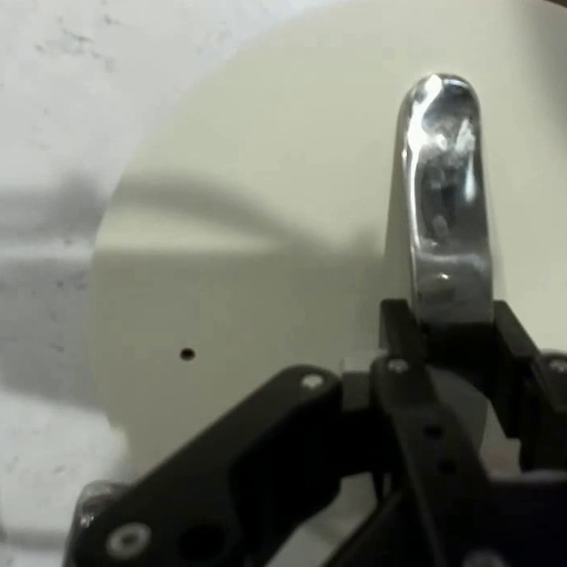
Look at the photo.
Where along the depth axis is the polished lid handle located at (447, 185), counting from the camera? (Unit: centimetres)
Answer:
Approximately 15.3 centimetres.
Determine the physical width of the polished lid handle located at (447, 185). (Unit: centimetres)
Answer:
Around 2.0 centimetres across.
